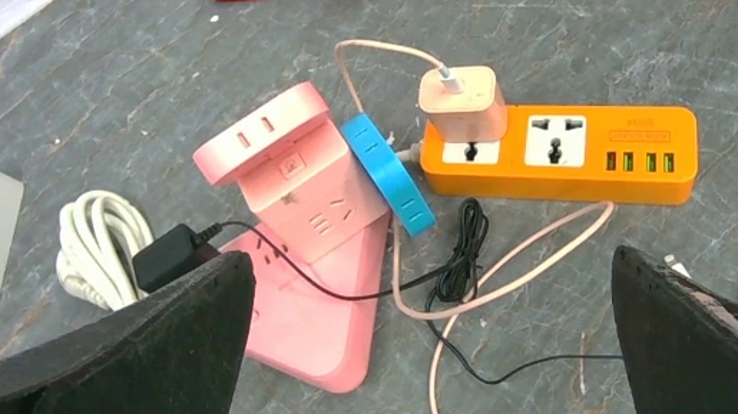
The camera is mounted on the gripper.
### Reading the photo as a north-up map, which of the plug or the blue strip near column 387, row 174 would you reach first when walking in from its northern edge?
the plug

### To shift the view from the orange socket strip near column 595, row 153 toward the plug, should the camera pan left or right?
left

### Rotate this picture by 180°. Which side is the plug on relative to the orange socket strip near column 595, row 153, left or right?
right

